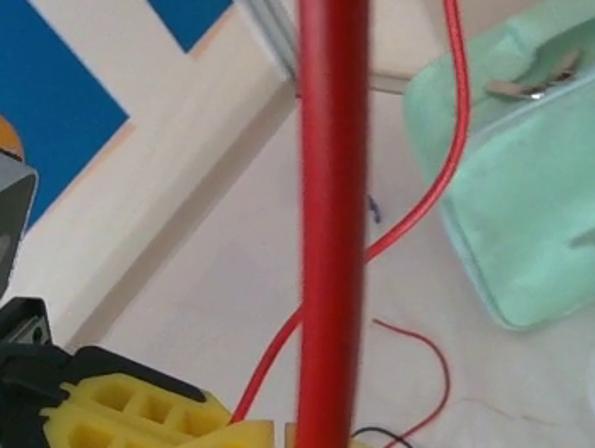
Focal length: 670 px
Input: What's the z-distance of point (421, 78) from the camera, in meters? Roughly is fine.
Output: 0.44 meters.
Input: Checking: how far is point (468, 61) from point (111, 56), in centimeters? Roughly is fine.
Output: 47 centimeters.
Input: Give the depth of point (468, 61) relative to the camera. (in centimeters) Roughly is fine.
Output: 42 centimeters.
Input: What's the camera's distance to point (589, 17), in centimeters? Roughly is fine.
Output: 38 centimeters.
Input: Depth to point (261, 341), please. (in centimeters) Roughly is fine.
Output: 66 centimeters.
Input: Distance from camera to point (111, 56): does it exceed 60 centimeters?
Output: Yes.
